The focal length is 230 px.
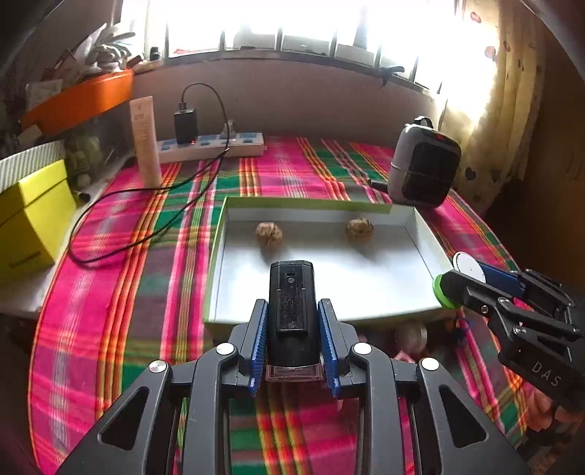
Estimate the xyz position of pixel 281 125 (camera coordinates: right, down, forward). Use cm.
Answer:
(-2.8, -31.3, 51.3)

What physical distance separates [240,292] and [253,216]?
97mm

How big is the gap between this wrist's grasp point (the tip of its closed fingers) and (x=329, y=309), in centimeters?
3.1

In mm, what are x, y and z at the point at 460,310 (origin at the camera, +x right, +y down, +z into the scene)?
(194, 72, 200)

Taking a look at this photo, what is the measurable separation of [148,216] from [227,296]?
16.9 cm

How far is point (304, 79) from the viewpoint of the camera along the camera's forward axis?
441mm

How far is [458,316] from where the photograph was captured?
19.5cm

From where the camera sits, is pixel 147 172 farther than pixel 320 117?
No

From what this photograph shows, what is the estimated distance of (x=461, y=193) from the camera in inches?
25.48

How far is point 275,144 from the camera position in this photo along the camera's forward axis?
0.450 meters

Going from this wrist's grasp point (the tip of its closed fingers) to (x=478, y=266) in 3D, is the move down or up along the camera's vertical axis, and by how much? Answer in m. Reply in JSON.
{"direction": "up", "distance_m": 0.021}

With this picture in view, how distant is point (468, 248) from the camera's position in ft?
0.924

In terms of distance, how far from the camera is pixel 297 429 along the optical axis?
121 millimetres

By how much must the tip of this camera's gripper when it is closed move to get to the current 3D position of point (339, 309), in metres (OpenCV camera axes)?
(0.043, 0.020, 0.063)

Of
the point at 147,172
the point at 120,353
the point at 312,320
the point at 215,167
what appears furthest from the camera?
the point at 215,167

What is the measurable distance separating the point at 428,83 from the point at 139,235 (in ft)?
2.861

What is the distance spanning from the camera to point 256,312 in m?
0.104

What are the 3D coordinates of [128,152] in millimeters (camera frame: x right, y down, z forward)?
(-394, -230, 401)

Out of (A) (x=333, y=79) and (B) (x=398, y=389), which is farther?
(A) (x=333, y=79)

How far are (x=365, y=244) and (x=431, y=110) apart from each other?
65.6 cm

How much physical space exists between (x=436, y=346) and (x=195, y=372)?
8.29 inches

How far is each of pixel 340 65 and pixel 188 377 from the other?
2.142 ft

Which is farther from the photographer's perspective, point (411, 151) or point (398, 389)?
point (411, 151)

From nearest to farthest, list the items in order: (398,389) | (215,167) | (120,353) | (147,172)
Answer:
(398,389) → (120,353) → (147,172) → (215,167)

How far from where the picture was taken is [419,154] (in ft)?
0.876

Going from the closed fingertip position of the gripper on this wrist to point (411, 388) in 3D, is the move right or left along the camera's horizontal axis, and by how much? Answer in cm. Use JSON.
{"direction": "right", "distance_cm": 4.3}

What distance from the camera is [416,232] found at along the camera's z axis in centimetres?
26.1
